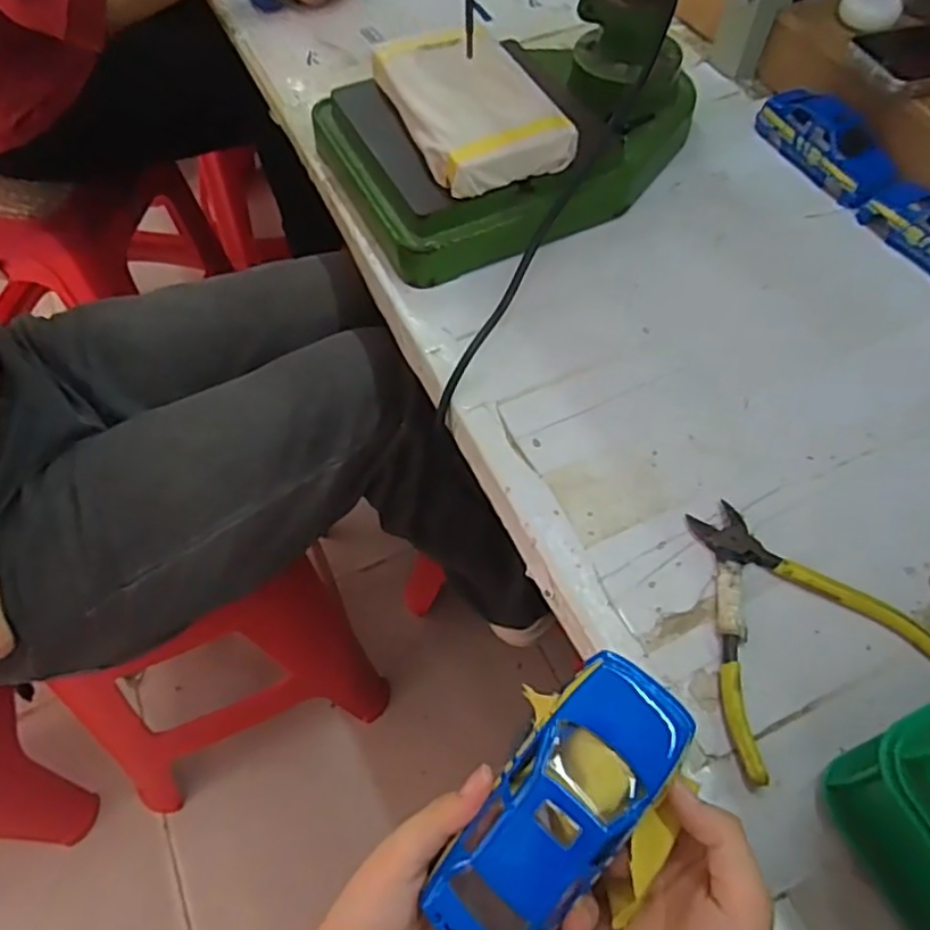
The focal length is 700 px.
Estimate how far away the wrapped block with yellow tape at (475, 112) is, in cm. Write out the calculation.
Endpoints: (431, 33), (520, 181)
Real size: about 13.3 cm
Apparent size = sqrt((520 - 431)^2 + (181 - 33)^2) = 173 px
Depth = focal length * real size / apparent size = 700 * 13.3 / 173 = 53.8 cm
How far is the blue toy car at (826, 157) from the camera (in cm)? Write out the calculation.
Endpoints: (774, 95), (883, 189)
Real size: about 12.1 cm
Apparent size = sqrt((883 - 774)^2 + (189 - 95)^2) = 144 px
Depth = focal length * real size / apparent size = 700 * 12.1 / 144 = 58.8 cm
